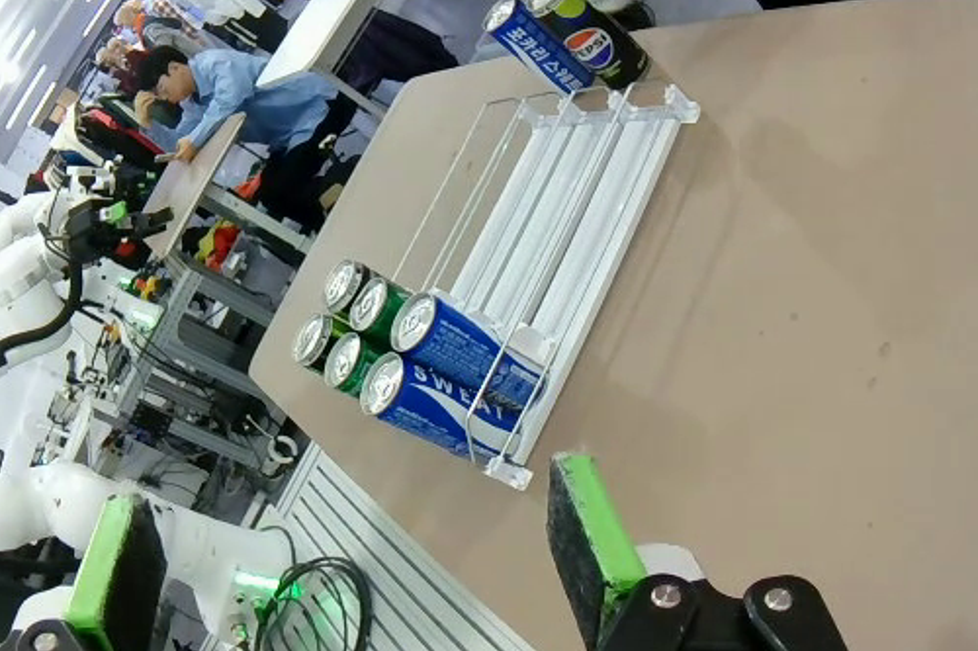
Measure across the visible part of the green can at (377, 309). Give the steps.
Physical size: about 5.3 cm
Endpoints: (365, 337), (390, 281)
Size in pixels = sqrt((390 - 365)^2 + (337 - 281)^2) = 61 px
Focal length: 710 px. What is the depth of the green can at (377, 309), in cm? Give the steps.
Distance = focal length * physical size / size in pixels = 710 * 5.3 / 61 = 61.7 cm
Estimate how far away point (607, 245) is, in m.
0.619
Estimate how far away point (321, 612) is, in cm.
93.8
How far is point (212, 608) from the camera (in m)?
0.995
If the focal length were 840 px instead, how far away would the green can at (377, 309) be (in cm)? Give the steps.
Distance = focal length * physical size / size in pixels = 840 * 5.3 / 61 = 73.0 cm
